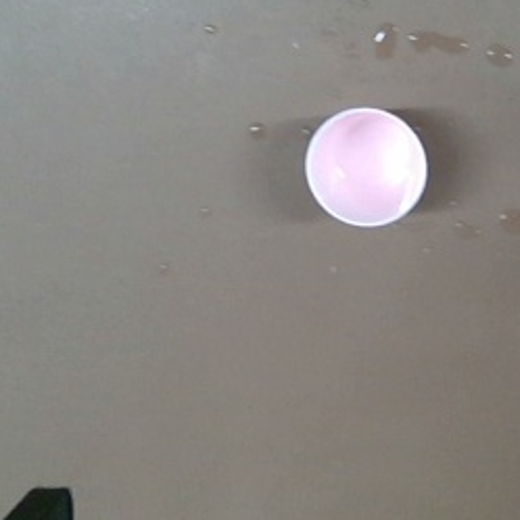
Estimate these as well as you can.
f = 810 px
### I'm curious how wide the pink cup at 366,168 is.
8.0cm

